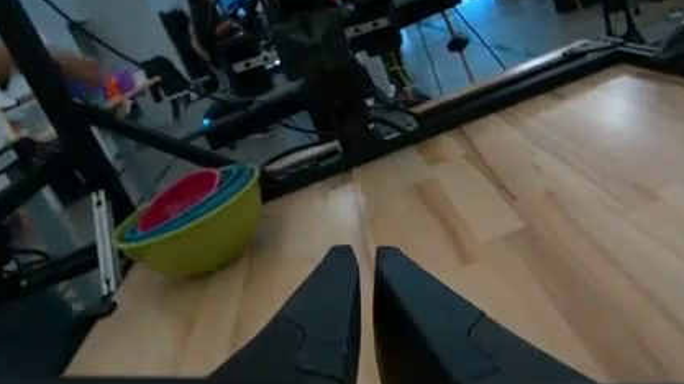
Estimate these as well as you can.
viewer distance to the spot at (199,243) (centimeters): 55.8
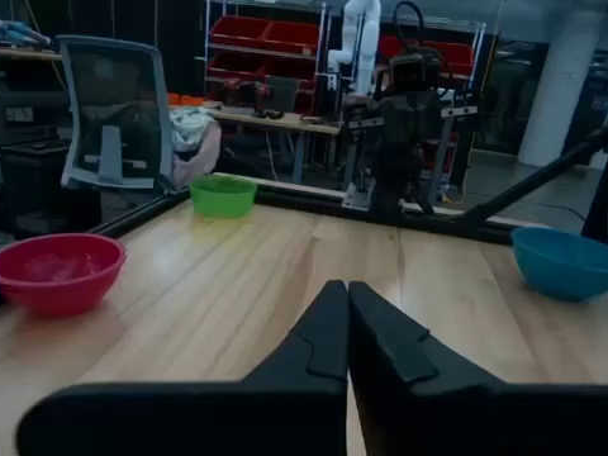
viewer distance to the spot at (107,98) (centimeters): 189.1
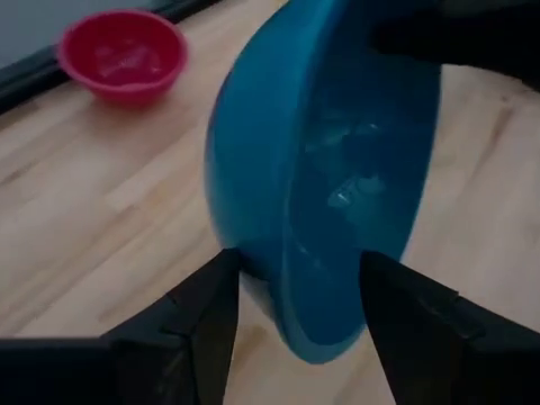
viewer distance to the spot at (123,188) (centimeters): 33.2
